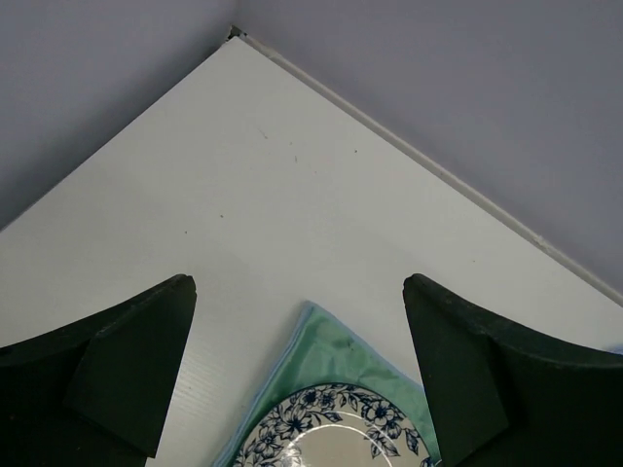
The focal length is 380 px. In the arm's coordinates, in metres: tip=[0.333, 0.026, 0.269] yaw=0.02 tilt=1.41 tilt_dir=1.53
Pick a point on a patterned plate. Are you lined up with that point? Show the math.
Patterned plate: pixel (343, 425)
Going straight down, the gripper lands at: (207, 380)
Offset right in the image ≈ 0.136 m
Offset up in the image ≈ -0.037 m
Image right, in the arm's axes = (cos(yaw), sin(yaw)) = (cos(0.02), sin(0.02)) = (1.000, 0.020)
Image up, in the arm's axes = (-sin(yaw), cos(yaw)) = (-0.020, 1.000)
Move = offset right · image right + offset up · image up = 0.136 · (1.000, 0.020) + (-0.037) · (-0.020, 1.000) = (0.137, -0.034) m
New position = tip + move = (0.333, 0.026) + (0.137, -0.034) = (0.470, -0.008) m
Length of the move = √(0.137² + (-0.034)²) = 0.141 m
Lined up (within 0.02 m)? 0.141 ≥ 0.02, so no
